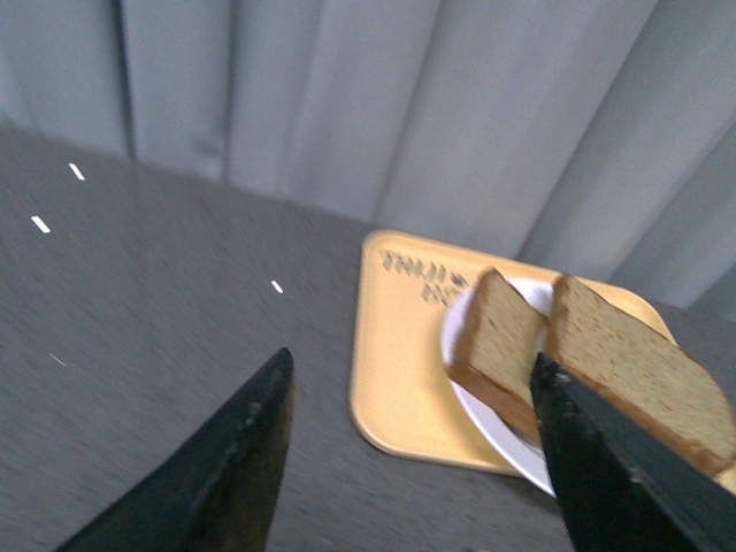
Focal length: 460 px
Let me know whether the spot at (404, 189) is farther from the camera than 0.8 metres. No.
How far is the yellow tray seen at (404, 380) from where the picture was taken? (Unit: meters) 0.350
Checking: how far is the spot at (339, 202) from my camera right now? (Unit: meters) 0.466
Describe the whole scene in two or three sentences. A yellow tray sits on a dark grey surface, holding a white plate with pieces of bread. A pale grey curtain hangs behind it. Two dark gripper fingers reach in from the bottom of the view.
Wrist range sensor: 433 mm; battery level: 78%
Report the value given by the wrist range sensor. The wrist range sensor reads 433 mm.
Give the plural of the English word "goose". Geese
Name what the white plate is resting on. The white plate is resting on the yellow tray.
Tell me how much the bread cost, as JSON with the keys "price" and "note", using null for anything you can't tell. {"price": null, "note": "The price can't be told from the photo."}
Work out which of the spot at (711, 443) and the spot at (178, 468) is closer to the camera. spot at (178, 468)
